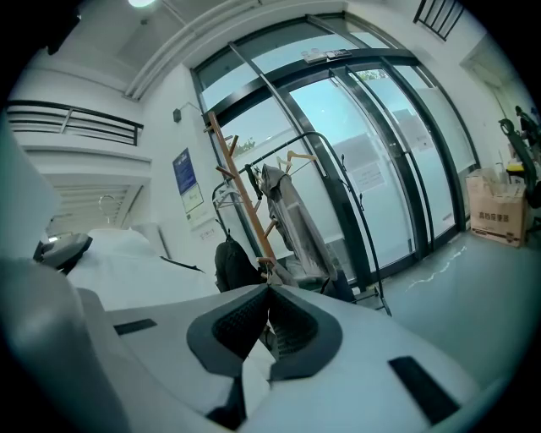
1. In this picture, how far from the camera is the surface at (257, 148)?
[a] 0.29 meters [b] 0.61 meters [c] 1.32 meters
[c]
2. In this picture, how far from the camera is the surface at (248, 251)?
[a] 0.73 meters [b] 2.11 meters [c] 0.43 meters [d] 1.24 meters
[d]
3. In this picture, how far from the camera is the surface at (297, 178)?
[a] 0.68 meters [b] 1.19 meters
[b]
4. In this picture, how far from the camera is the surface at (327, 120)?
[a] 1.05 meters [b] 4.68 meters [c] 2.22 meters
[a]
